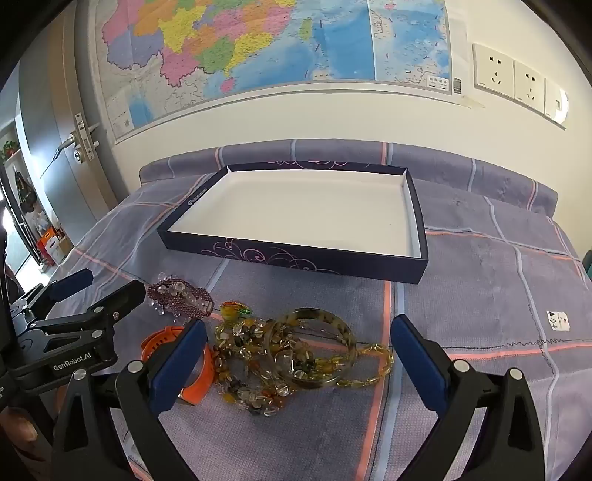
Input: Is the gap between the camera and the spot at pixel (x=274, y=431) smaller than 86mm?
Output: No.
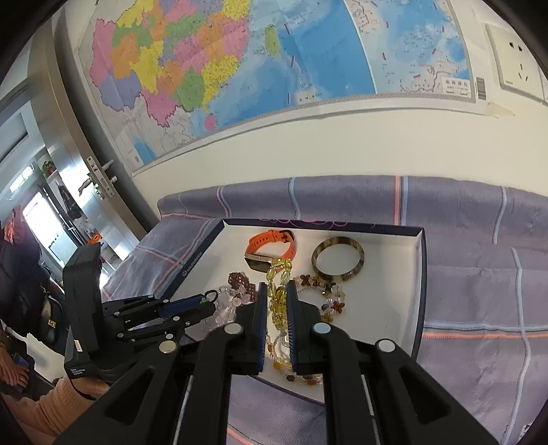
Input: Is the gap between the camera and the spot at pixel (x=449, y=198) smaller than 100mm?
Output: No.
